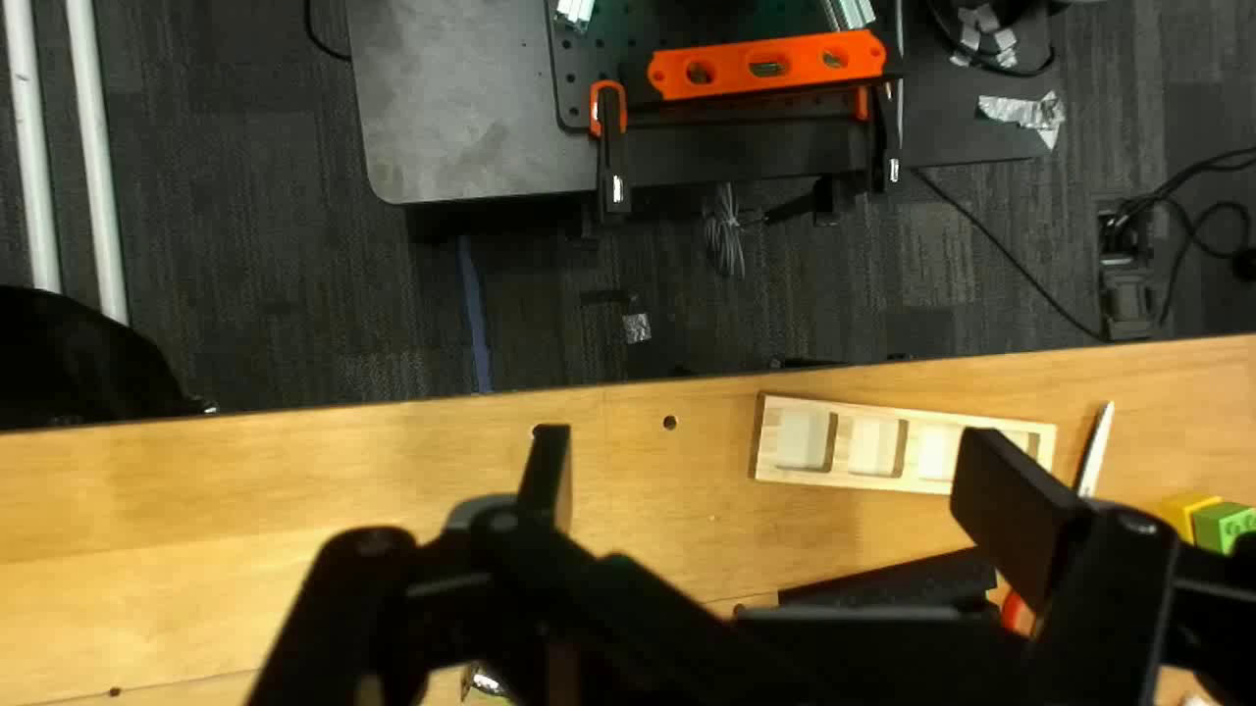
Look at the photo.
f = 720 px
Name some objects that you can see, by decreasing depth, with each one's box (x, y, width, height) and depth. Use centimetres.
white pole: [66, 0, 63, 324], 109.4 cm
white pole: [3, 0, 59, 293], 107.5 cm
black bag: [0, 286, 205, 143], 101.3 cm
silver tape piece: [978, 91, 88, 58], 66.7 cm
orange level tool: [648, 29, 239, 72], 58.2 cm
orange black clamp: [590, 80, 42, 143], 55.0 cm

